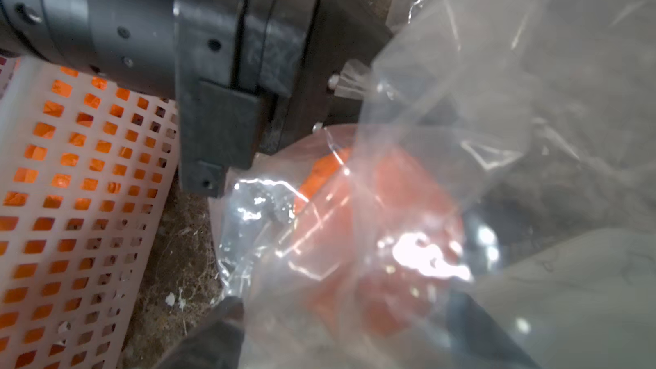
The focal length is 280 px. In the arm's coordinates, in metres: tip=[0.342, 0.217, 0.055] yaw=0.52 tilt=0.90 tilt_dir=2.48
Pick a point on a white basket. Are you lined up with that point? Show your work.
White basket: pixel (57, 208)
Going straight down, the gripper lands at: (385, 295)
Gap right in the picture: about -0.150 m
Gap up in the picture: about 0.036 m
Picture right, in the arm's axes = (cos(yaw), sin(yaw)) = (cos(0.52), sin(0.52)) = (0.868, 0.497)
Picture up, in the arm's axes = (-sin(yaw), cos(yaw)) = (-0.497, 0.868)
Move = gap right * picture right + gap up * picture up = -0.150 * (0.868, 0.497) + 0.036 * (-0.497, 0.868) = (-0.148, -0.043) m
Goal = tip + move = (0.342, 0.217) + (-0.148, -0.043) = (0.194, 0.174) m
Distance to move = sqrt((-0.148)^2 + (-0.043)^2) = 0.154 m
Lined up (within 0.02 m)? 0.154 >= 0.02, so no
